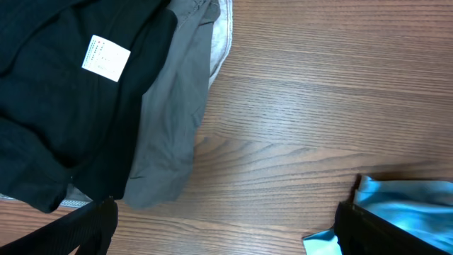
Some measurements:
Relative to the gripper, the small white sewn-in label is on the left.
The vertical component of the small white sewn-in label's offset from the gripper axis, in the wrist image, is 4 cm up.
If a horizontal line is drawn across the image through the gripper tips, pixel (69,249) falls below it.
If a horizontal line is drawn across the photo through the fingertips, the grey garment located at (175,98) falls above it.
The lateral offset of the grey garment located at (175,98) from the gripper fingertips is 5 cm to the left.
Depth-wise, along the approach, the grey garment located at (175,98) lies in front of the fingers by 16 cm.
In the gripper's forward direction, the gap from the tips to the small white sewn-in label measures 11 cm.
